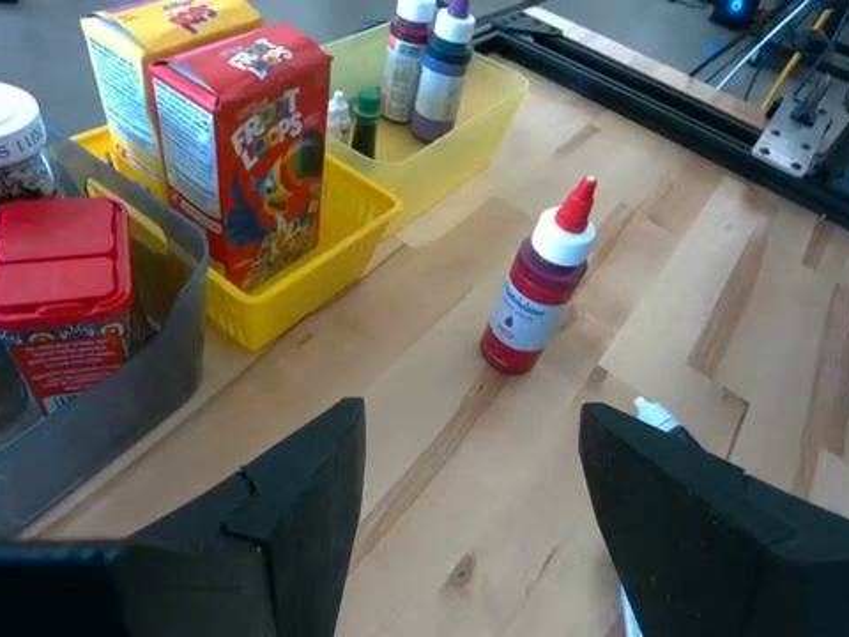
Cam view up-or-down from the tool axis for the green cap = up
end effector tip to the small red-bodied bottle located at 549,266 distance (m) = 0.171
the small purple bottle located at 404,32 alignment move from the gripper's centerline (m; use signs: + is right and up) = -0.025, 0.113
jaw tip to the yellow tray located at 259,315 distance (m) = 0.180
TCP lateral offset to the green cap (m; positive means right) = -0.046
